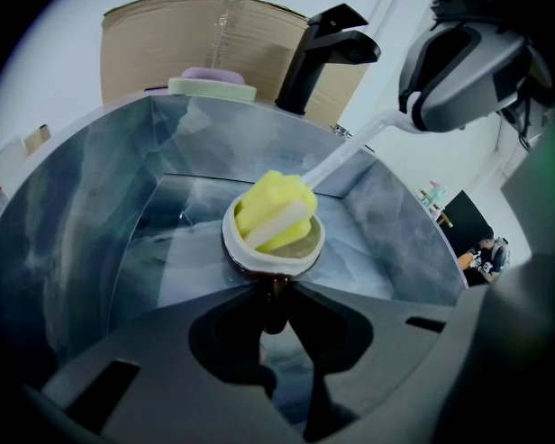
Comparing the cup at pixel (259,257) and the spot at pixel (385,205), the more distant object is the spot at pixel (385,205).
The camera depth at the spot at pixel (222,176) is 22.2 cm.
Looking through the camera, the spot at pixel (363,281) is about 18.9 cm away.
The spot at pixel (190,298) lies at a distance from the cup at pixel (259,257) of about 8.9 cm.
Seen from the camera, the spot at pixel (211,123) lies at a depth of 14.8 cm.
